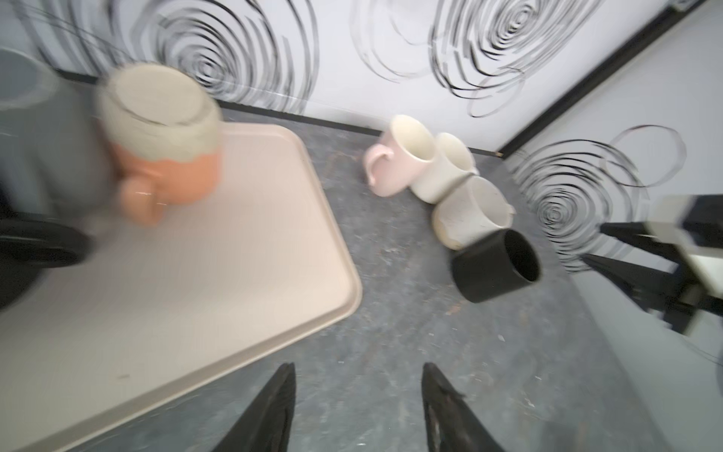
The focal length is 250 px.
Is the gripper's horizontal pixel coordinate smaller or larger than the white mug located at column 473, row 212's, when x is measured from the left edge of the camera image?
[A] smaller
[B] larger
[A]
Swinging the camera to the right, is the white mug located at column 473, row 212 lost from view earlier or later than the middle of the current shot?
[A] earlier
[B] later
[B]
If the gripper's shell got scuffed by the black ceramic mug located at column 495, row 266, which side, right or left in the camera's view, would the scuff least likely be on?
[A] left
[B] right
[A]
